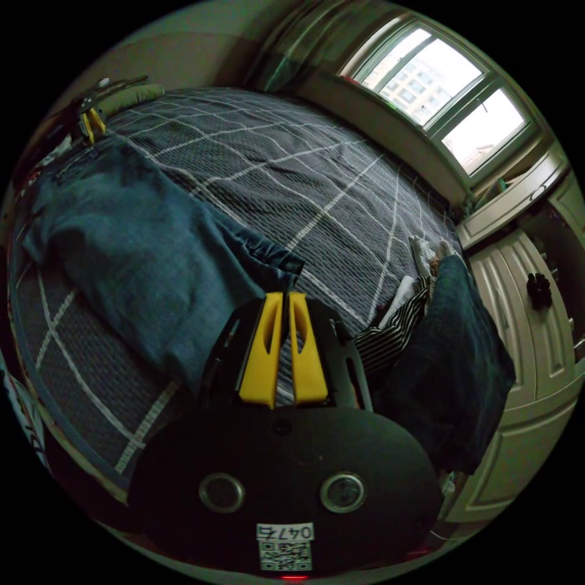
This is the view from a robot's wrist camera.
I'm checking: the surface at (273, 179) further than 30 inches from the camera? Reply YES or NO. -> NO
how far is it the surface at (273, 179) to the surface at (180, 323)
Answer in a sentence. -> The estimated distance from the surface at (180, 323) to the surface at (273, 179) is 433 millimetres.
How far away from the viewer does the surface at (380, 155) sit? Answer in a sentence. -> Along the camera's viewing axis, the surface at (380, 155) is 1161 millimetres out.
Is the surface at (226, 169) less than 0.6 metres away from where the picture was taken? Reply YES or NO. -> YES
